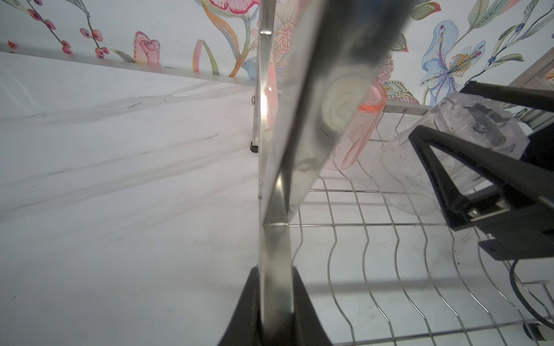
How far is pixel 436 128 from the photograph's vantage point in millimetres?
167

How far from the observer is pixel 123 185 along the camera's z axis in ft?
0.758

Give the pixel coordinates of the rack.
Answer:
(263, 150)

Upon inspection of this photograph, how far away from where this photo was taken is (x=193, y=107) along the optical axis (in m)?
0.318

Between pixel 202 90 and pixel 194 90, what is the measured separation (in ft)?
0.045

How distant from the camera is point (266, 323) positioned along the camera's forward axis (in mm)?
66

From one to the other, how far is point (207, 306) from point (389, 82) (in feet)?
1.673

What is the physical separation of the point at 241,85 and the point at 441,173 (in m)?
0.328

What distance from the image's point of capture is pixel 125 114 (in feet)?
0.944

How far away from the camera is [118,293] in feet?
0.584

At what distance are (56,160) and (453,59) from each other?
2.290 ft

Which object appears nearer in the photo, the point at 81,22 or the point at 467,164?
the point at 467,164

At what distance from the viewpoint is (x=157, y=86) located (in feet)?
1.080

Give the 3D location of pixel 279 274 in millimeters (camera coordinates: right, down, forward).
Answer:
(2, 36, 71)

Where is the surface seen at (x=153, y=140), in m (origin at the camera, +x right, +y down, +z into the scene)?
(-0.168, -0.035, 0.271)

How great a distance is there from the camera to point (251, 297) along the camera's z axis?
0.073 metres

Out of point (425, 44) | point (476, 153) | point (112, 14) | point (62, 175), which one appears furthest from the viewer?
point (425, 44)

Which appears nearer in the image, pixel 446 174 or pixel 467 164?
pixel 467 164
